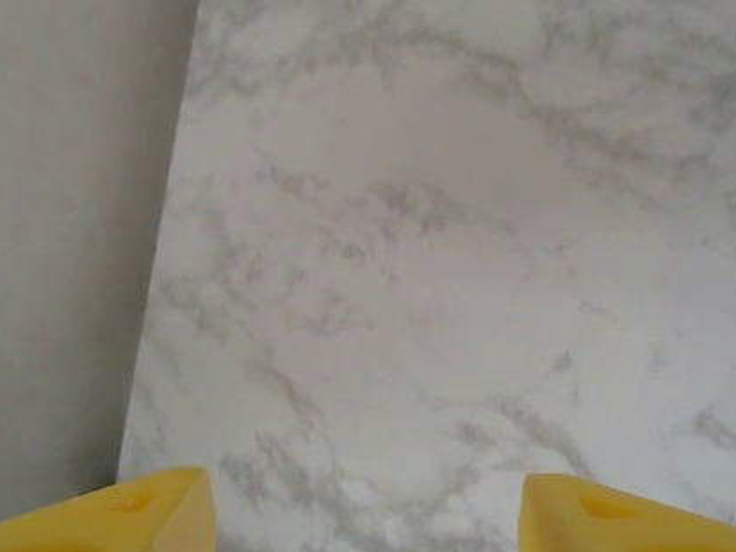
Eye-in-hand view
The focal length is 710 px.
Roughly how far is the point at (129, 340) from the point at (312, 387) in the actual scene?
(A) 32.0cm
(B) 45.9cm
(A) 32.0cm
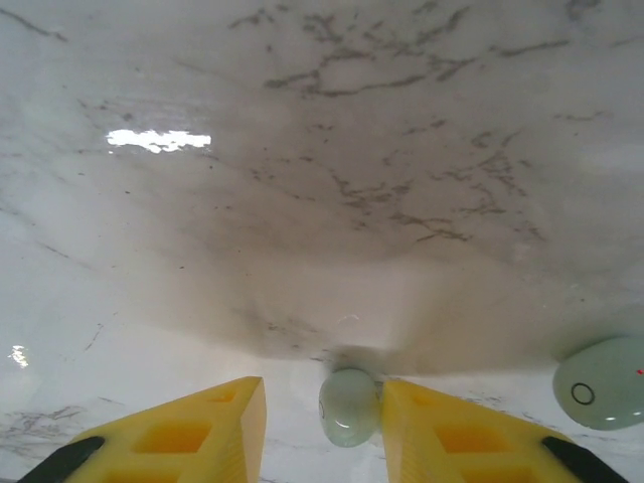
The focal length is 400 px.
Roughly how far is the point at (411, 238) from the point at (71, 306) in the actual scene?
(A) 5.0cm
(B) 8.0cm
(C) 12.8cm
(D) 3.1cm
(B) 8.0cm
